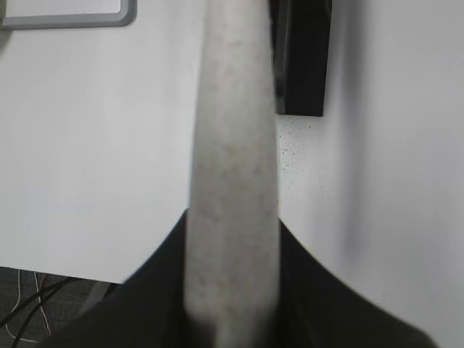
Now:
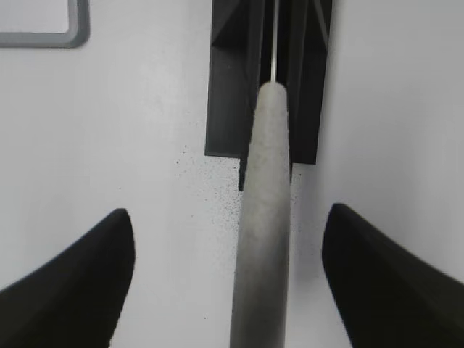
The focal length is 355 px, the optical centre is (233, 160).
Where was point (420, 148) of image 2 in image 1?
[418, 99]
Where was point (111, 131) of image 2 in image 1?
[151, 93]
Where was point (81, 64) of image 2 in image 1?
[129, 39]
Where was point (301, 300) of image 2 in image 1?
[312, 241]
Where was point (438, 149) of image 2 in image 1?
[434, 100]
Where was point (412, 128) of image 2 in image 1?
[410, 82]
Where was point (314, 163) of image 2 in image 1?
[321, 115]
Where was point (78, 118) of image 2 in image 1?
[125, 83]
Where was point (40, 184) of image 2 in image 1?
[93, 139]
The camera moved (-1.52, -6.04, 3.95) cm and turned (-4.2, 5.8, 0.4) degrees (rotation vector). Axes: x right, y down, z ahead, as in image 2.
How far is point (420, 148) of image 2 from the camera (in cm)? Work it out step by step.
In image 1: (418, 99)
Lens distortion: small
With the camera's turn undone = (418, 99) rotated by (4.2, -5.8, -0.4) degrees = (376, 74)
Disparity in y = 74 - 148 = -74 px
Pixels from centre = 74 - 160 = -86 px
Depth = (focal length * move down - pixels from centre * move ahead) / disparity = (355 * (-6.04) - (-86) * 3.95) / (-74) = (-2144.2 - (-339.7)) / (-74) = -1804.5 / (-74) = 24.4 cm
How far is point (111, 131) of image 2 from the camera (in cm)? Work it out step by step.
In image 1: (151, 93)
Lens distortion: small
With the camera's turn undone = (151, 93) rotated by (4.2, -5.8, -0.4) degrees = (110, 64)
Disparity in y = 64 - 131 = -67 px
Pixels from centre = 64 - 160 = -96 px
Depth = (focal length * move down - pixels from centre * move ahead) / disparity = (355 * (-6.04) - (-96) * 3.95) / (-67) = (-2144.2 - (-379.2)) / (-67) = -1765 / (-67) = 26.3 cm
